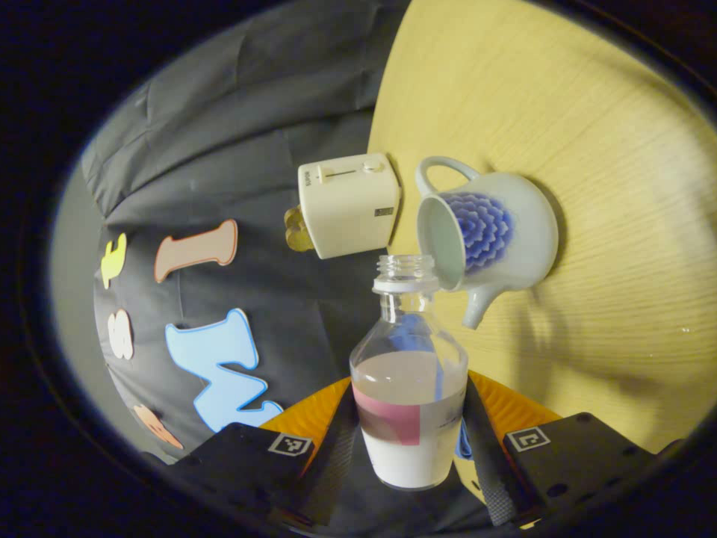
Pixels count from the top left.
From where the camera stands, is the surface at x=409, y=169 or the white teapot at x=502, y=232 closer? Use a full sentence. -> Measured from the camera, the closer of the surface at x=409, y=169 and the white teapot at x=502, y=232 is the white teapot at x=502, y=232.
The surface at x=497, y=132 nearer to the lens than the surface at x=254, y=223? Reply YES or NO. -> YES.
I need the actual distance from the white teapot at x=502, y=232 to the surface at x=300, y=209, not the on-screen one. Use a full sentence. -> In the real scene, the white teapot at x=502, y=232 and the surface at x=300, y=209 are separated by 0.375 m, point to point.
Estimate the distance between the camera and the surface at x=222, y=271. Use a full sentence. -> In this image, the depth of the surface at x=222, y=271 is roughly 0.554 m.
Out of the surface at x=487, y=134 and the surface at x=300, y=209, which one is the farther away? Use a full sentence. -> Between the surface at x=487, y=134 and the surface at x=300, y=209, the one lying at greater depth is the surface at x=300, y=209.
